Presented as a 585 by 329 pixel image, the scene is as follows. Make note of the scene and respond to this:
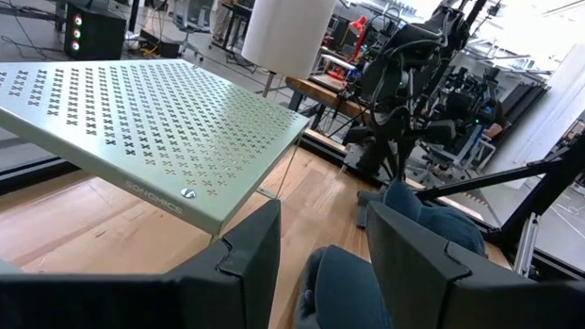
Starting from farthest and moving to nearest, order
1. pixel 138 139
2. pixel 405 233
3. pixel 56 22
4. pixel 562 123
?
pixel 562 123 > pixel 56 22 > pixel 138 139 > pixel 405 233

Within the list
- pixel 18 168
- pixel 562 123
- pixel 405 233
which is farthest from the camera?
pixel 562 123

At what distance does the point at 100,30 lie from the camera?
9.293 feet

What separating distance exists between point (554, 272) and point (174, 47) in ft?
13.170

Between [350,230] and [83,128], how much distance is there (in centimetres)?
41.2

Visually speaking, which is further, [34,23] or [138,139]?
[34,23]

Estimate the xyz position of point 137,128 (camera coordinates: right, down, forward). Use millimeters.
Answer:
(-119, -28, 234)

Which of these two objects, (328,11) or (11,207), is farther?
(328,11)

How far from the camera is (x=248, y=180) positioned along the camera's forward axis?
0.231 meters

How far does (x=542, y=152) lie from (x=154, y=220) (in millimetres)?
4647

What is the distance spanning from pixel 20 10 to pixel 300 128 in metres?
3.721

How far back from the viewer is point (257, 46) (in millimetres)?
603

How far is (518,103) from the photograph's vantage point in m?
4.038

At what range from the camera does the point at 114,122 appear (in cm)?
23.0

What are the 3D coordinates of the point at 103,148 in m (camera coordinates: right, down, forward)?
(-0.122, -0.010, 0.196)

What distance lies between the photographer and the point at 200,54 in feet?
13.149

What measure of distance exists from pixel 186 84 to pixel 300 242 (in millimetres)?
258

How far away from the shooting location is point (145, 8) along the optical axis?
369.2 cm

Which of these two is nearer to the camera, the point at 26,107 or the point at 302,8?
the point at 26,107

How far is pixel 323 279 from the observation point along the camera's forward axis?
320mm

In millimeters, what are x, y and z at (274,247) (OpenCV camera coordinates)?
(-5, 24, 90)

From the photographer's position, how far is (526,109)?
3.981 metres

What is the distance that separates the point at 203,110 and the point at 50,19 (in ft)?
12.175
